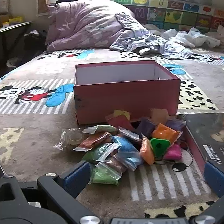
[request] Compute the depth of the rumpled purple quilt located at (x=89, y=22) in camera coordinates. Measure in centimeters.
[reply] 133.9 centimeters.
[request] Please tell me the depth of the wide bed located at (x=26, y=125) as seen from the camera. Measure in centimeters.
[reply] 51.2 centimeters.
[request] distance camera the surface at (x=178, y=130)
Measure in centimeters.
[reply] 43.3 centimeters.
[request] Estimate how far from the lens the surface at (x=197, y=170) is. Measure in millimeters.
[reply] 362 millimeters.
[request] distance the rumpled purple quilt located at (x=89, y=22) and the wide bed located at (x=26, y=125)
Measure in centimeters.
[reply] 107.5 centimeters.
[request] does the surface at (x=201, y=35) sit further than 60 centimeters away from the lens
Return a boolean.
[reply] True
